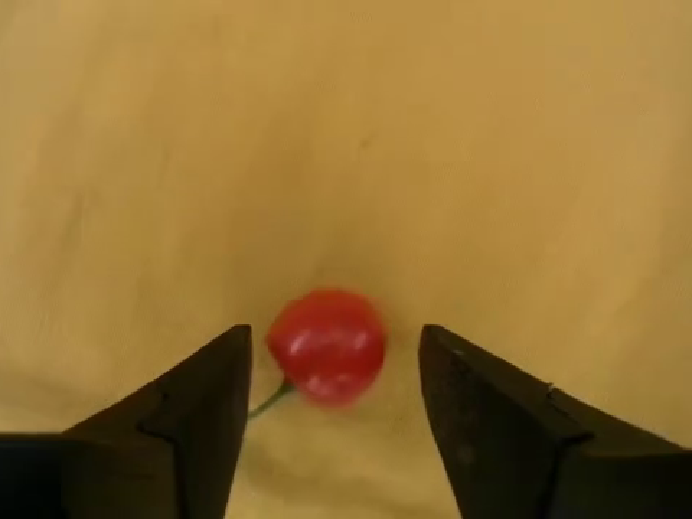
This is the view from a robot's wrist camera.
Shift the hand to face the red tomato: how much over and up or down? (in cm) left by 0.3cm, up by 0.8cm
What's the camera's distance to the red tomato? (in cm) about 9.7cm
